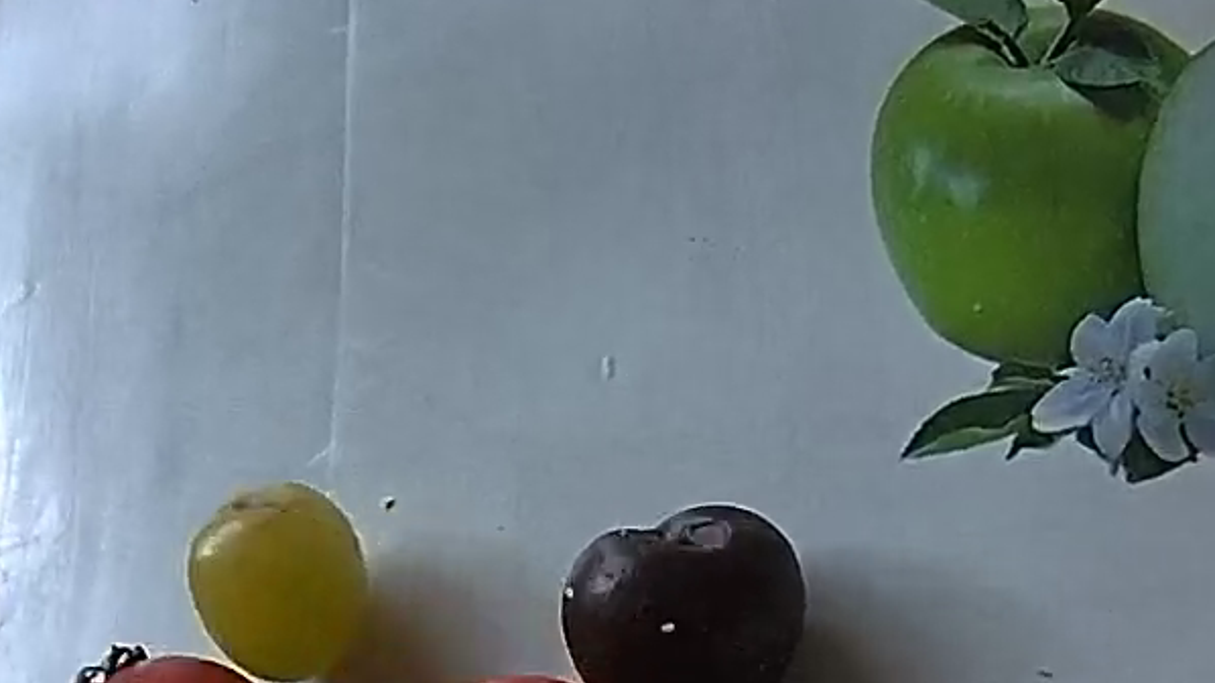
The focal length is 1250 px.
Would a left-to-right scan of this photo reach the dark plum before the green grape seen at <279, 604>? Format: JSON
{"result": "no"}

To put the green grape seen at <279, 604> at the image centre by turning the camera, should the camera turn left or right? Format: JSON
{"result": "left"}

